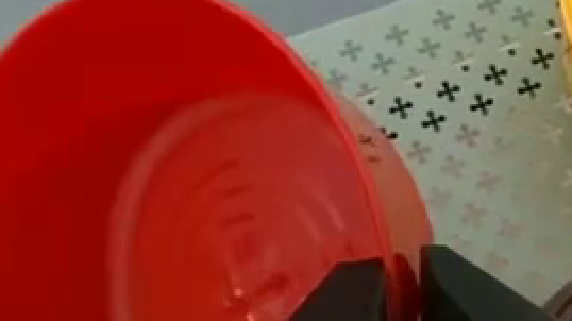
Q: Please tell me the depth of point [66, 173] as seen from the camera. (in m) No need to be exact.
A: 0.16 metres.
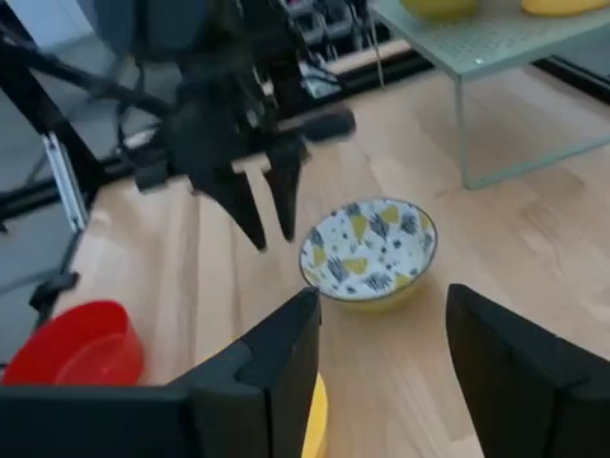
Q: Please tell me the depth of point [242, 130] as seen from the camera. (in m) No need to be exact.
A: 0.29 metres.
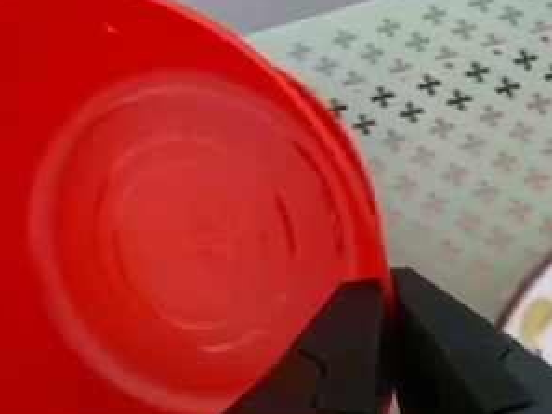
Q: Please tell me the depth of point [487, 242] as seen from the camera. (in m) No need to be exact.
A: 0.18 metres.
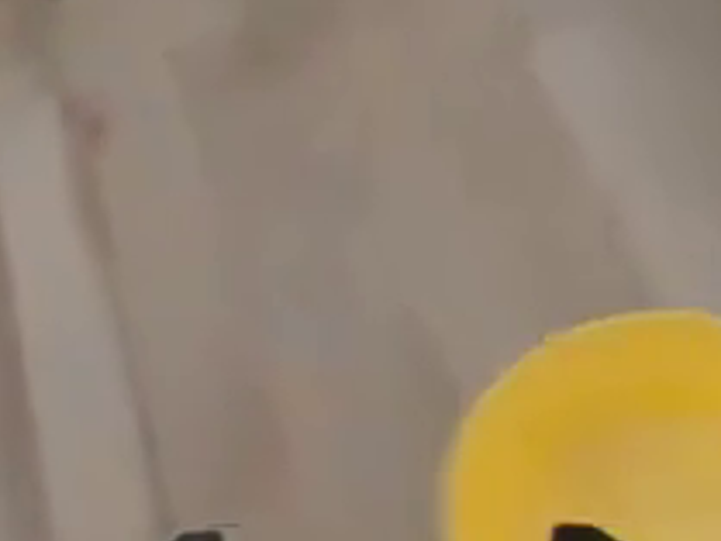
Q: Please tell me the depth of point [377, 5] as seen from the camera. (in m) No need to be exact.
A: 0.50 metres.
